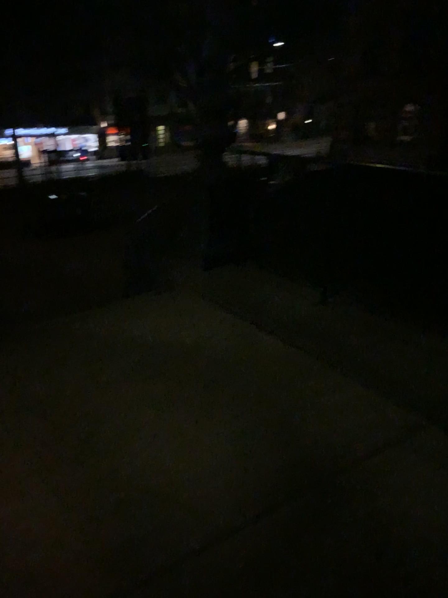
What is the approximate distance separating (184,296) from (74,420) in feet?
6.05

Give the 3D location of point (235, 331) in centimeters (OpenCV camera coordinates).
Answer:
(9, 28, 360)

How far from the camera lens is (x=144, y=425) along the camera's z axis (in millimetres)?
2535

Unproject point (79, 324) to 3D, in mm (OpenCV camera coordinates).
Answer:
(-1098, 246, 3799)

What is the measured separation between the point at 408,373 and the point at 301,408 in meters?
0.64

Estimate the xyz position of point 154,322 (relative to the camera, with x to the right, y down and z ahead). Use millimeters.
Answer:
(-528, 228, 3799)

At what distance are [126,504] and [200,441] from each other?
19.6 inches

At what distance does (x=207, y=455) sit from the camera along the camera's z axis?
231 cm

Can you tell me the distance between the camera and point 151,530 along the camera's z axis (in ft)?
6.23

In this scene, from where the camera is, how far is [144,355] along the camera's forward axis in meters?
3.29

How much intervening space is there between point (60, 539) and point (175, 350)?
1.60 metres

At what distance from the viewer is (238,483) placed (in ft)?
7.02

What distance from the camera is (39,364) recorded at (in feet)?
10.4

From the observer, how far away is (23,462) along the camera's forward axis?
227 centimetres

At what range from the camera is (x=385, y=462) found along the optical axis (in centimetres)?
226

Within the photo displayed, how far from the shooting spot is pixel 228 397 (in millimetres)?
2793
